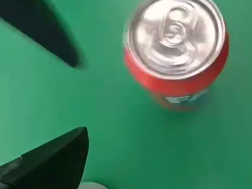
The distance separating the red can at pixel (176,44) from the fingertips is 4.9 centimetres.
